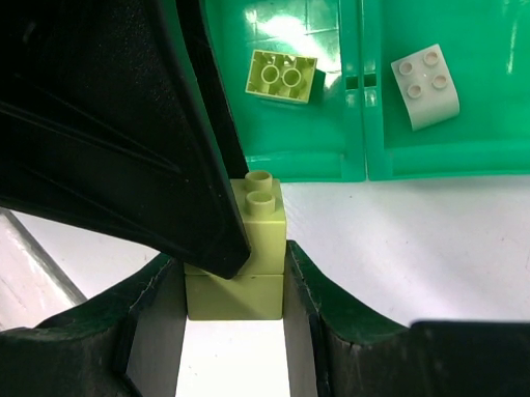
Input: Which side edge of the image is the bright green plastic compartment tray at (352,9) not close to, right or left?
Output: left
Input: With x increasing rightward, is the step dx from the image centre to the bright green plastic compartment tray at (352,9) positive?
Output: yes
